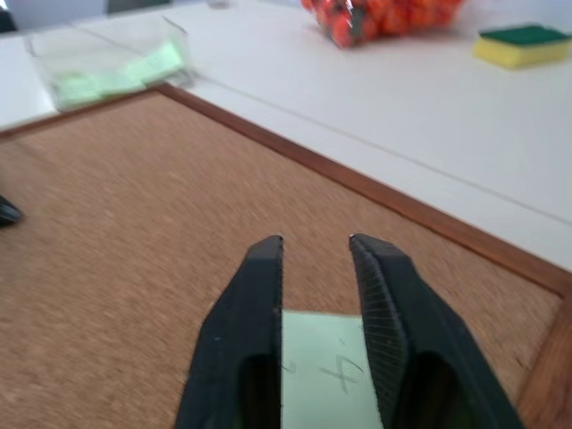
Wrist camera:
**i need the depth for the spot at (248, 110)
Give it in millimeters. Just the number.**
343

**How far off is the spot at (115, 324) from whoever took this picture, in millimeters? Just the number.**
146

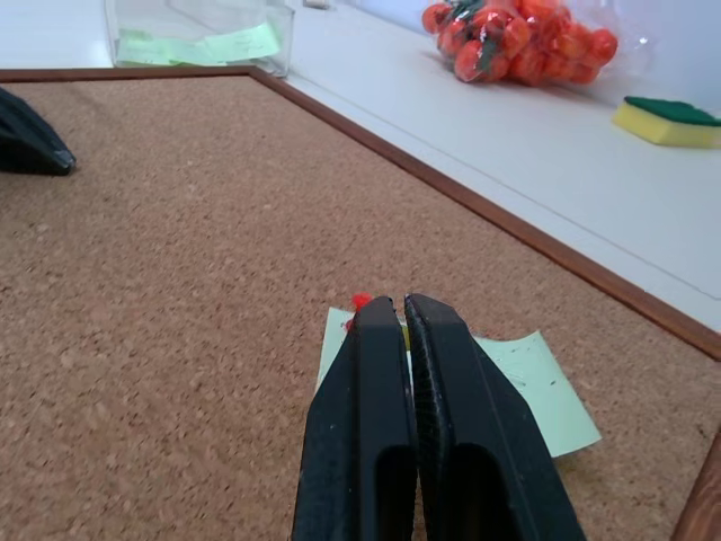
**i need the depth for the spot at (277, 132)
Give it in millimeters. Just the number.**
267

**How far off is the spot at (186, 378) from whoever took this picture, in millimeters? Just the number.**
118

